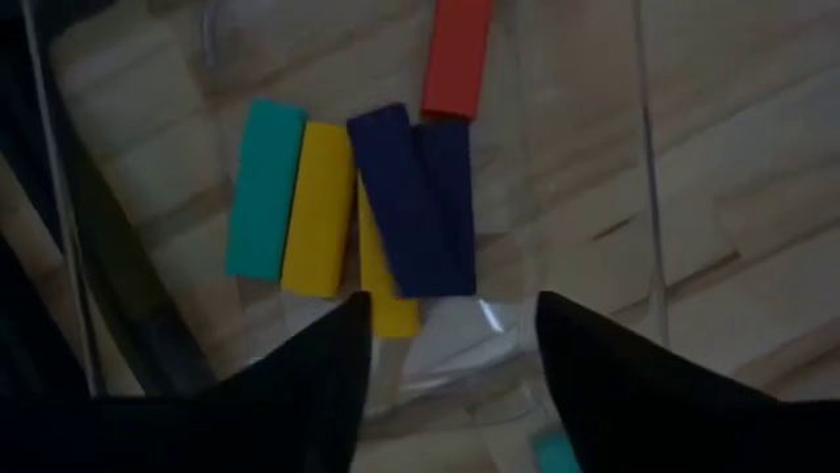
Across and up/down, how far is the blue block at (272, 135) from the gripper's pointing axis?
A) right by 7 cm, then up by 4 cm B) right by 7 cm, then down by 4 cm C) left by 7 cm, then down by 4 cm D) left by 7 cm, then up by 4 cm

D

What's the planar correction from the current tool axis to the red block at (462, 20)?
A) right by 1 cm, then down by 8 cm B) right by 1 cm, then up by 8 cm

B

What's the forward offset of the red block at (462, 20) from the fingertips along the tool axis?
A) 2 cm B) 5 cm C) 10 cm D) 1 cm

C

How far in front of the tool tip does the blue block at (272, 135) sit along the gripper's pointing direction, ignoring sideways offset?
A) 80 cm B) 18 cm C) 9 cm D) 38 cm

C

